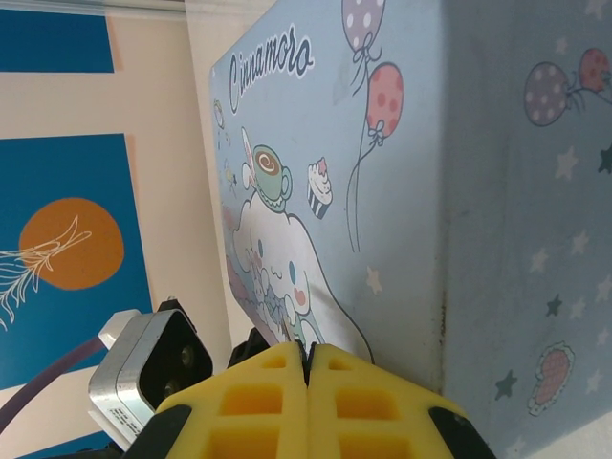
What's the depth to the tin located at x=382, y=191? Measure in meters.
0.077 meters.
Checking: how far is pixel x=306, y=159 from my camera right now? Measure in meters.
0.106 meters.
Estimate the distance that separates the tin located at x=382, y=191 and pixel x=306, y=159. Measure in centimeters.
3.5 centimeters.
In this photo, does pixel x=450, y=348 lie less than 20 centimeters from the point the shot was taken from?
Yes.
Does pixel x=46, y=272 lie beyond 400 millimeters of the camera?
Yes.
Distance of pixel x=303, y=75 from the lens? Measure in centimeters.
10.2 centimeters.
